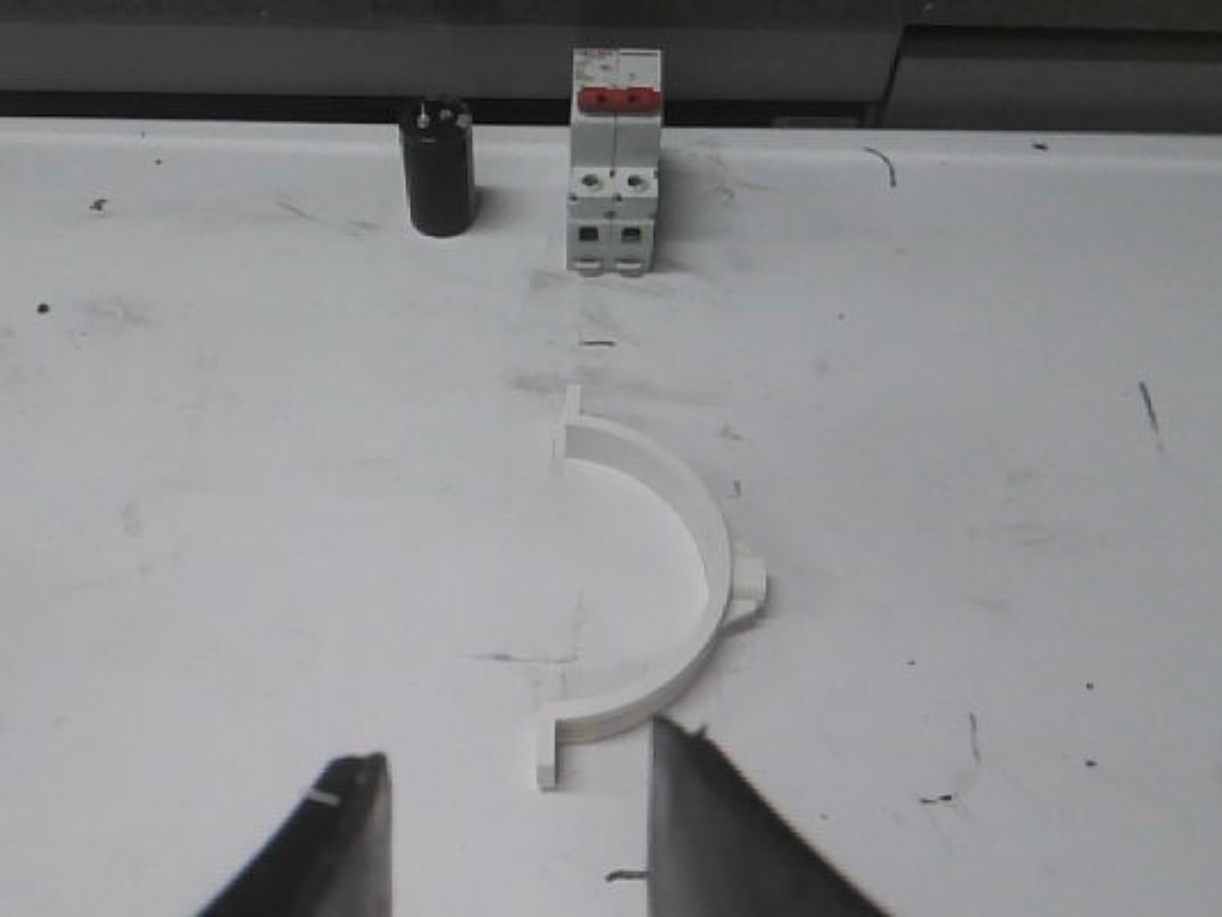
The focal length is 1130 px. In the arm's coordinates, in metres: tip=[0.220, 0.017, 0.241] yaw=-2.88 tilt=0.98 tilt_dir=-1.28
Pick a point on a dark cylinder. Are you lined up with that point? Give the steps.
Dark cylinder: at (432, 124)
Where the gripper would land, going straight down: below the image
Error right in the image ≈ -0.040 m
Error up in the image ≈ 0.356 m
Image right, in the arm's axes = (cos(yaw), sin(yaw)) = (cos(-2.88), sin(-2.88)) = (-0.966, -0.259)
Image up, in the arm's axes = (-sin(yaw), cos(yaw)) = (0.259, -0.966)
Move = error right · image right + error up · image up = -0.040 · (-0.966, -0.259) + 0.356 · (0.259, -0.966) = (0.131, -0.334) m
Goal = tip + move = (0.220, 0.017) + (0.131, -0.334) = (0.351, -0.317) m
Distance to move = √(0.131² + (-0.334)²) = 0.359 m
Lined up (within 0.02 m)? 0.359 ≥ 0.02, so no
